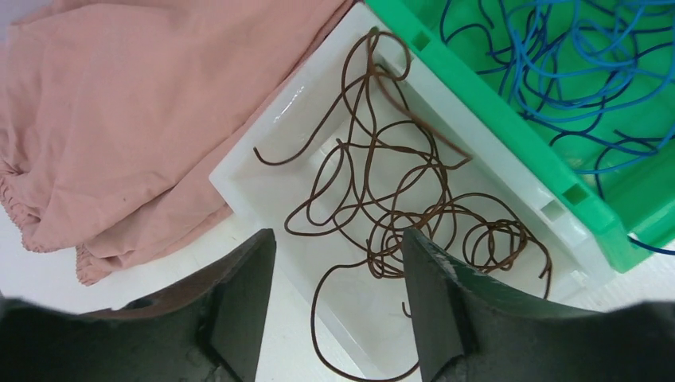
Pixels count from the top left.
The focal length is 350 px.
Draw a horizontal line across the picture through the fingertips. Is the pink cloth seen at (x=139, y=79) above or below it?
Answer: above
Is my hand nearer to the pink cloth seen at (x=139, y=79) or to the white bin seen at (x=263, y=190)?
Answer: the white bin
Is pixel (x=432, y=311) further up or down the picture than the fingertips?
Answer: down
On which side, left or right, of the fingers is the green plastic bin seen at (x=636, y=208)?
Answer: right
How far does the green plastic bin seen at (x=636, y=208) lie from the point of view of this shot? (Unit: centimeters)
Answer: 16.0 cm
